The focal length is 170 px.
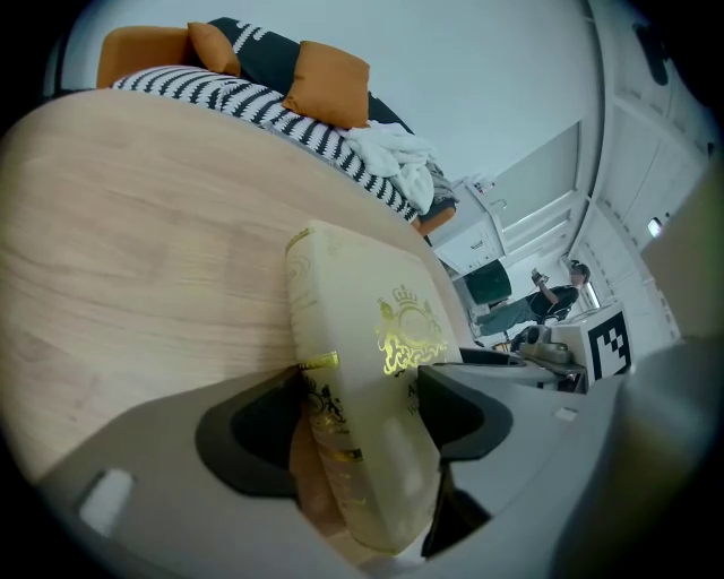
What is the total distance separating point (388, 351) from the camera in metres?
0.091

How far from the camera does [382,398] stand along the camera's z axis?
2.97 inches

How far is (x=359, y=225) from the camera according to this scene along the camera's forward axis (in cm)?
23.6

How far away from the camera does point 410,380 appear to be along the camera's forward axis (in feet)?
0.299

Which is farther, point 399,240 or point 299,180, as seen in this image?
point 399,240

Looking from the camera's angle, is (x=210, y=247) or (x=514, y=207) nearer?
(x=210, y=247)

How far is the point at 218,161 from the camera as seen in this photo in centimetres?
12.3

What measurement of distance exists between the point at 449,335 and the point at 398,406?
0.354 feet

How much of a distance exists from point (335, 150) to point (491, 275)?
99.99 inches

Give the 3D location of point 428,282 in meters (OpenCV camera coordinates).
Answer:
(0.059, -0.002, 0.144)

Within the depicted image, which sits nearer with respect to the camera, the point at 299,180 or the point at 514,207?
the point at 299,180

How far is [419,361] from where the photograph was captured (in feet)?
0.334

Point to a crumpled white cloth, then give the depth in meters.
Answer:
(391, 152), 0.677 meters

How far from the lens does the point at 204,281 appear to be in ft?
0.281

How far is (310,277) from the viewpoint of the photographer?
90mm

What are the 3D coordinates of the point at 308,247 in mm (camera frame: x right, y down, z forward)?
(-30, -22, 96)

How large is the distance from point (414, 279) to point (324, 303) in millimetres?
74

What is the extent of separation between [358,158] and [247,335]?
751 millimetres
